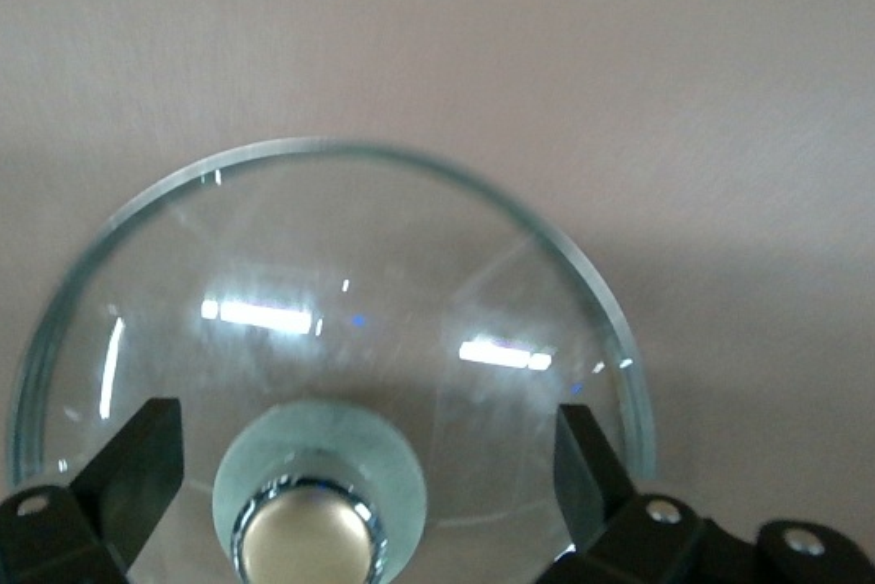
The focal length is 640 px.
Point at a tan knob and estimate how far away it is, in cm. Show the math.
Location: (309, 540)
Edges: (237, 531), (375, 531)
Size in the image = 375 − 237 = 138 px
Real size ≈ 3.9 cm
Distance = focal length × real size ÷ size in the image = 640 × 3.9 ÷ 138 = 18.1 cm
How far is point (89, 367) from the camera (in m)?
0.24
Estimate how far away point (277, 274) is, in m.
0.24
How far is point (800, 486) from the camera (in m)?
0.25
